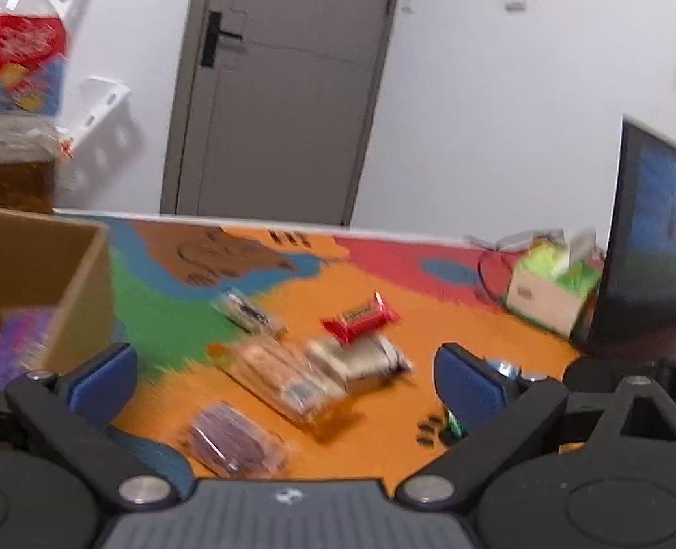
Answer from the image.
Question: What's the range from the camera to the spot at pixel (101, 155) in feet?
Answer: 5.8 ft

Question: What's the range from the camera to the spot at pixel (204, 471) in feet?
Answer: 0.8 ft

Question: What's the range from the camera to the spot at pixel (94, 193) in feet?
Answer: 5.9 ft

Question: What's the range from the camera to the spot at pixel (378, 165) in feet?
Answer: 6.8 ft

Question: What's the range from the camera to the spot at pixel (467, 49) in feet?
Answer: 4.8 ft

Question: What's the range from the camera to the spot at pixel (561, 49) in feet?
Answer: 3.6 ft

